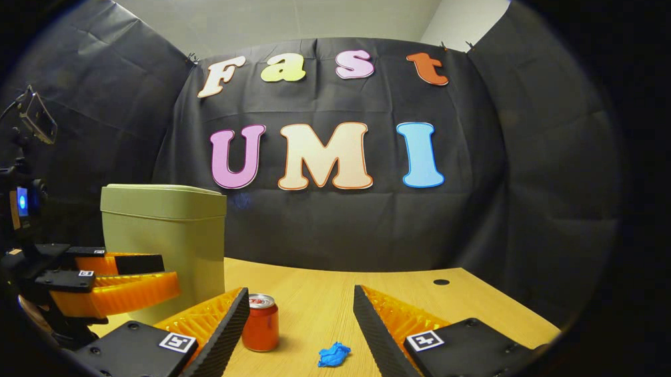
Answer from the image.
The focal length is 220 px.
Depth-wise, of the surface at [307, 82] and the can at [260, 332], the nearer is the can at [260, 332].
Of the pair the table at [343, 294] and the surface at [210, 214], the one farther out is the table at [343, 294].
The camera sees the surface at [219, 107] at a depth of 90.3 centimeters.
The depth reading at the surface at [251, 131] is 85.1 centimeters.
